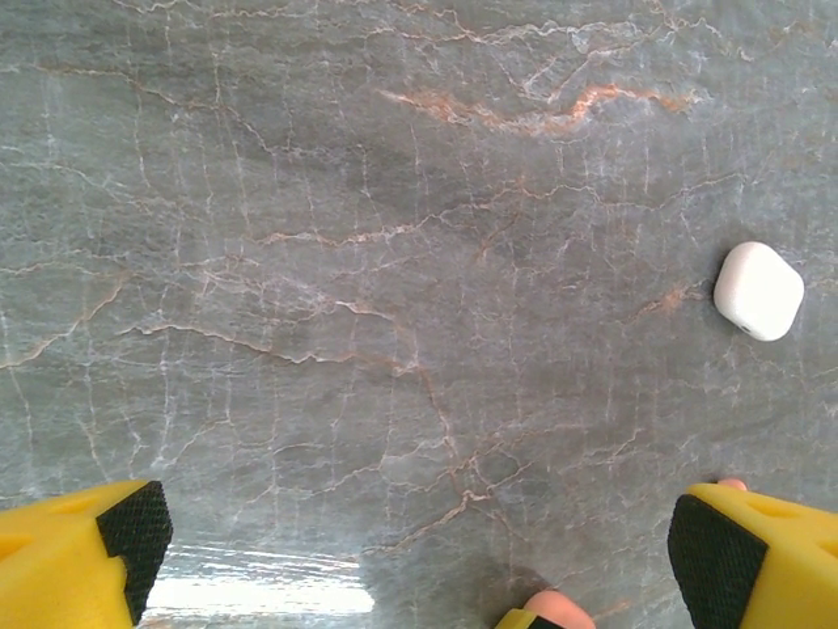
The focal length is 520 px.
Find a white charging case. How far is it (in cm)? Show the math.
Pixel: (758, 292)
Endpoints: (734, 324), (782, 259)
Apparent span = √((782 − 734)² + (324 − 259)²) = 81 px
Physical span ≈ 4.3 cm
Distance from the camera = focal length × physical span ÷ apparent span = 520 × 4.3 ÷ 81 = 27.6 cm
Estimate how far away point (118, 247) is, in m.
0.155
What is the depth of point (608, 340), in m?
0.254
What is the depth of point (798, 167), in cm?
31.5
